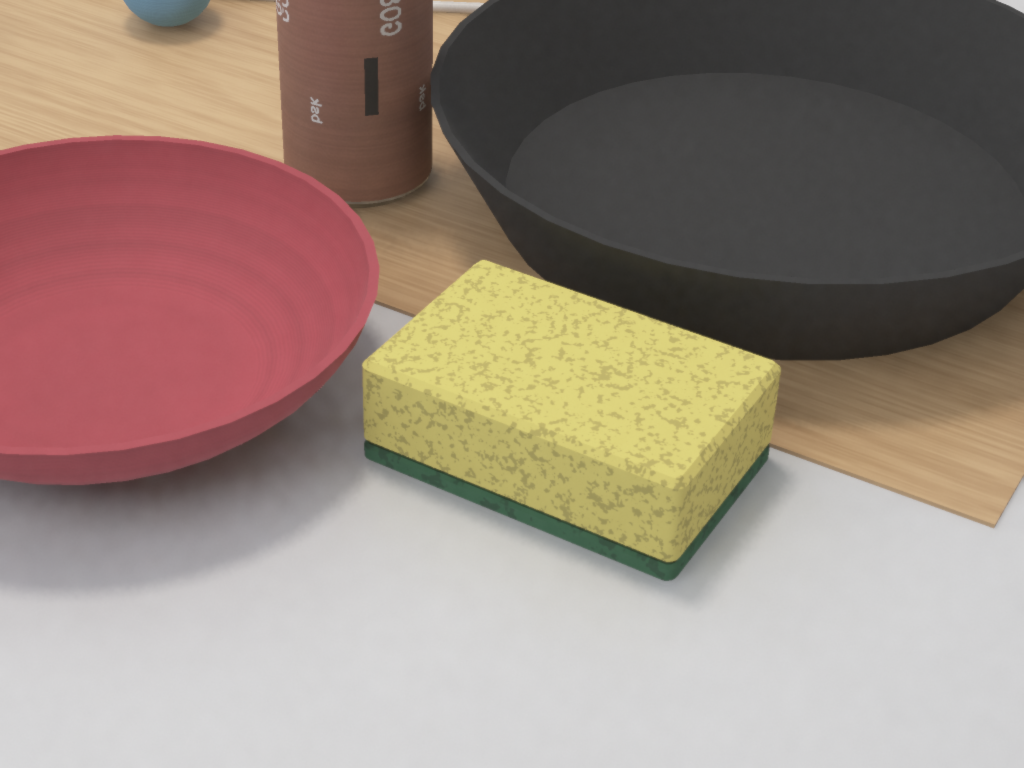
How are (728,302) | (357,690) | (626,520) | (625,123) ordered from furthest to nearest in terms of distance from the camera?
(625,123), (728,302), (626,520), (357,690)

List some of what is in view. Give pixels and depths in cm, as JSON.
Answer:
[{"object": "sponge", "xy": [571, 416], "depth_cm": 50.0}]

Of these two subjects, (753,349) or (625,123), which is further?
(625,123)

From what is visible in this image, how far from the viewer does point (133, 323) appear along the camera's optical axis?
583 millimetres

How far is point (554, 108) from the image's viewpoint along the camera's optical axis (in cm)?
70.0

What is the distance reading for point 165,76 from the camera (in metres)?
0.723

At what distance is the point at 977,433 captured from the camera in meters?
0.555

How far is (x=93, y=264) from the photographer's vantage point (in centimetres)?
60.2

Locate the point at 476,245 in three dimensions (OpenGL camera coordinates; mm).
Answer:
(-12, 47, -631)

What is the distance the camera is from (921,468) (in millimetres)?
541

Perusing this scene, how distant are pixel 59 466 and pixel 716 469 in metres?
0.174

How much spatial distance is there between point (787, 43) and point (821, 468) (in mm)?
246

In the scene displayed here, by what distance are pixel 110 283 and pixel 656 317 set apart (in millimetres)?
178

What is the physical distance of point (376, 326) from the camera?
593 millimetres

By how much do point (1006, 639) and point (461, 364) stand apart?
165mm

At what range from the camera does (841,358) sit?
0.582m

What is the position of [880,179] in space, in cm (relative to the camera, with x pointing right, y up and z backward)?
(13.3, 7.4, -66.7)
